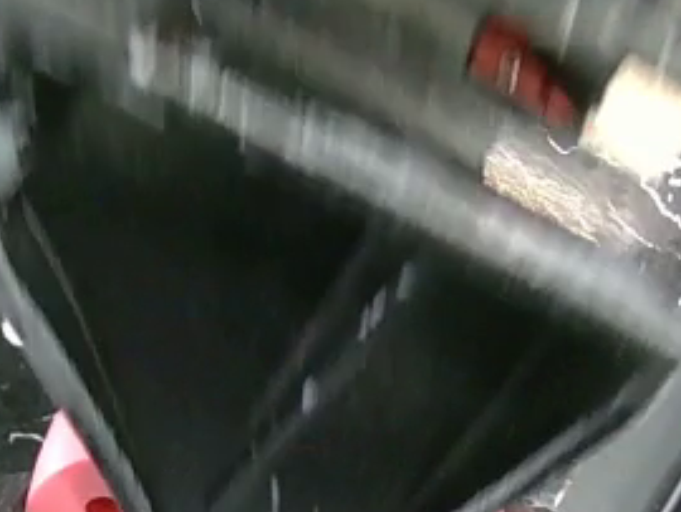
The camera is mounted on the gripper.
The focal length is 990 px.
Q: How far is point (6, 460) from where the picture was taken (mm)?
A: ~331 mm.
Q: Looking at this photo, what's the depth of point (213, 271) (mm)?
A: ~94 mm.
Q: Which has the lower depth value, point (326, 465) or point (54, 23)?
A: Point (54, 23).
